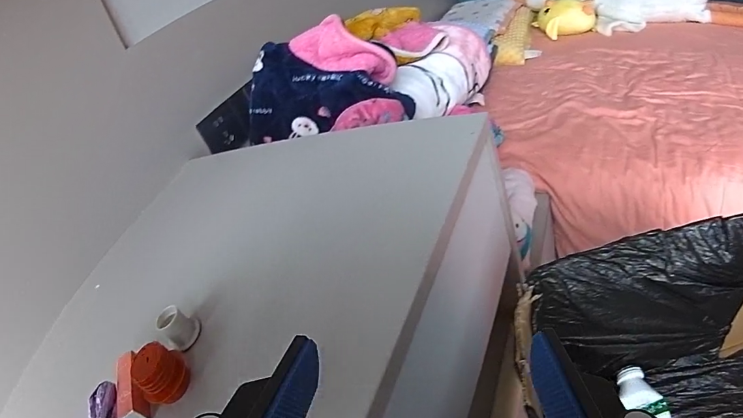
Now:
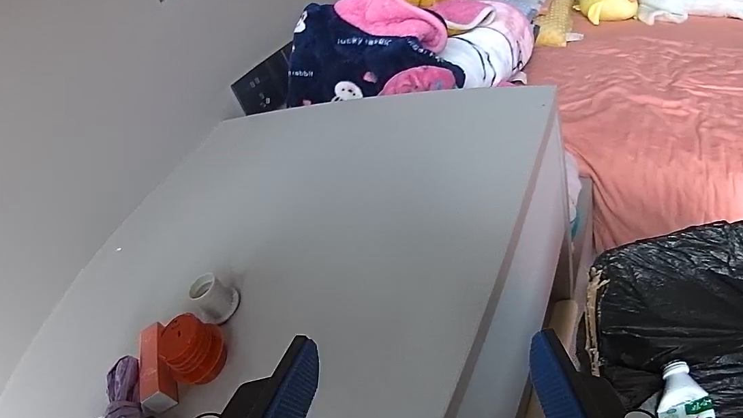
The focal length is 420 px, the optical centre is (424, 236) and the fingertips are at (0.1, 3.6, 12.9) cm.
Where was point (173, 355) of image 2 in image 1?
[143, 378]
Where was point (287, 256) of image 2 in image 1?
[241, 288]
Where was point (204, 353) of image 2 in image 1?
[169, 376]
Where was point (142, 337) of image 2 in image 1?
[118, 364]
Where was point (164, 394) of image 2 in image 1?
[138, 413]
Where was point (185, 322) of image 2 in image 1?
[153, 349]
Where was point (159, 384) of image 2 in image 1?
[133, 404]
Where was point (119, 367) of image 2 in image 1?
[99, 391]
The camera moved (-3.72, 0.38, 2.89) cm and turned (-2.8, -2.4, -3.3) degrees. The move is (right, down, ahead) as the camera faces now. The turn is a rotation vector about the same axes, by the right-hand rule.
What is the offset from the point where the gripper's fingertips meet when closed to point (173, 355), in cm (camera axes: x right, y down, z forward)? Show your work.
In image 1: (143, 378)
Lens distortion: too large to triangulate
Depth ~ 20.9 cm
Right of the camera ~ -14.9 cm
Down from the camera ~ 7.1 cm
Offset = (right, down, depth) - fingertips = (-14.9, 7.1, 20.9) - (0.1, 3.6, 12.9) = (-15.0, 3.5, 8.0) cm
Between the fingers? no
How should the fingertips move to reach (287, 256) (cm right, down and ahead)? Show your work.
In image 1: (241, 288)
Lens distortion: too large to triangulate
Depth ~ 29.5 cm
Right of the camera ~ -10.0 cm
Down from the camera ~ 1.4 cm
Offset = (right, down, depth) - fingertips = (-10.0, 1.4, 29.5) - (0.1, 3.6, 12.9) = (-10.1, -2.2, 16.6) cm
Between the fingers? no
